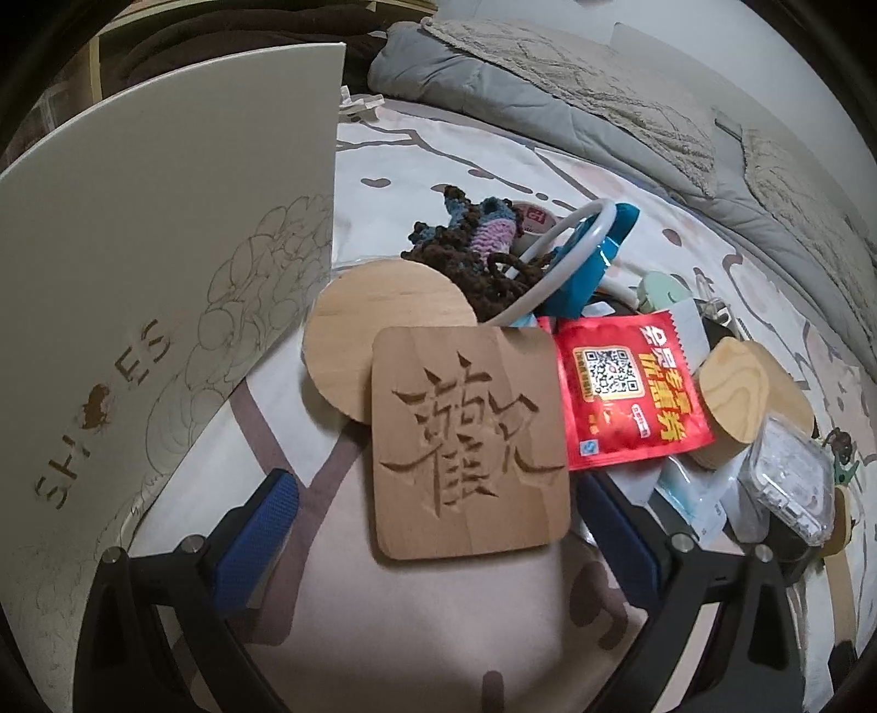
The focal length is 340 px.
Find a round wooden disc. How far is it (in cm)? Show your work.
Location: (376, 295)
Endpoints: (315, 385), (437, 271)
Apparent size = √((437 - 315)² + (385 - 271)²) = 167 px
Actual size ≈ 6.4 cm
Distance = focal length · actual size / apparent size = 340 · 6.4 / 167 = 13.0 cm
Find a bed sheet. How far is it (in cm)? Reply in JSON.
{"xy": [342, 629], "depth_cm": 8.0}
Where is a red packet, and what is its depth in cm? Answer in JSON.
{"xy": [631, 405], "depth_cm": 10.8}
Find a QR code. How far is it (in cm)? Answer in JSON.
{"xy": [607, 369], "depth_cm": 11.6}
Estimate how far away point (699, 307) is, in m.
0.181
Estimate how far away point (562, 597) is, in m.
0.092
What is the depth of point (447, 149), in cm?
31.0
